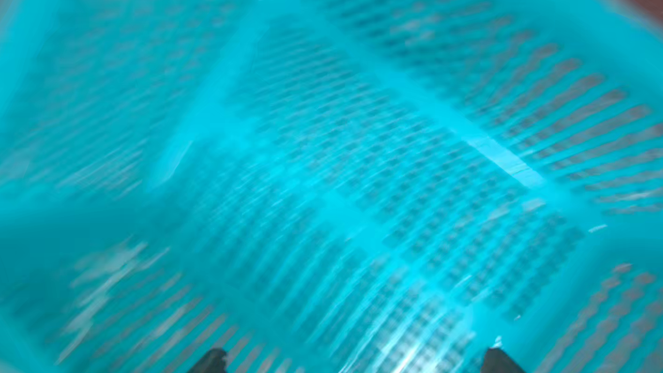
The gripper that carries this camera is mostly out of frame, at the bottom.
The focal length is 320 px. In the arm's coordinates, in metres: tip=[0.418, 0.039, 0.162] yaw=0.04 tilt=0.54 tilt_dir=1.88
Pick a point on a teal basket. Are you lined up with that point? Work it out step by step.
Teal basket: at (299, 137)
Spot straight below the gripper: (383, 270)
Error right in the picture ≈ -0.062 m
Error up in the picture ≈ 0.091 m
Picture right, in the arm's axes = (cos(yaw), sin(yaw)) = (cos(0.04), sin(0.04)) = (0.999, 0.040)
Picture up, in the arm's axes = (-sin(yaw), cos(yaw)) = (-0.040, 0.999)
Move = error right × picture right + error up × picture up = -0.062 × (0.999, 0.040) + 0.091 × (-0.040, 0.999) = (-0.066, 0.088) m
Target = tip + move = (0.418, 0.039) + (-0.066, 0.088) = (0.352, 0.127) m
Length of the move = √((-0.066)² + 0.088²) = 0.110 m
Lined up (within 0.02 m)? 0.110 ≥ 0.02, so no
